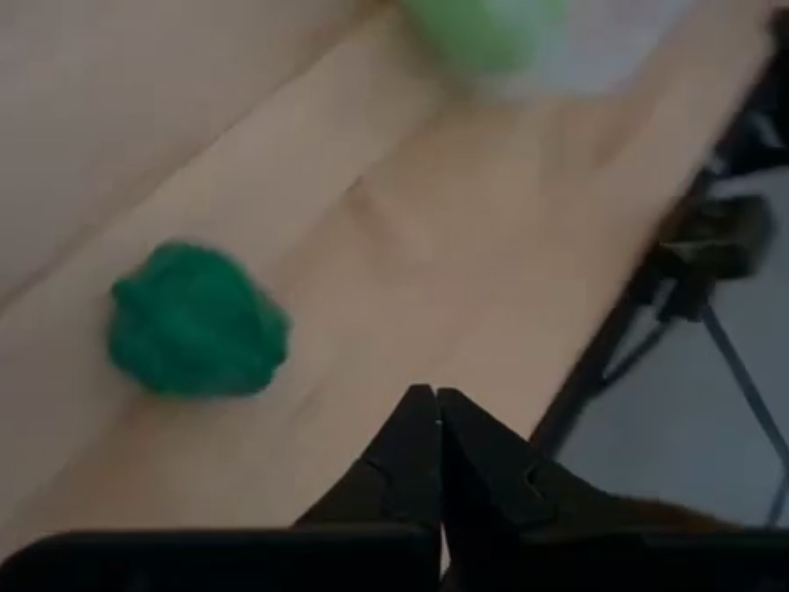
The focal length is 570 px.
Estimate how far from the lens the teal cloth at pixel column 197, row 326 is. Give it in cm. Roughly 17.3 cm
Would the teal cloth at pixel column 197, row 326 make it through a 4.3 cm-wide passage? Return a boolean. False
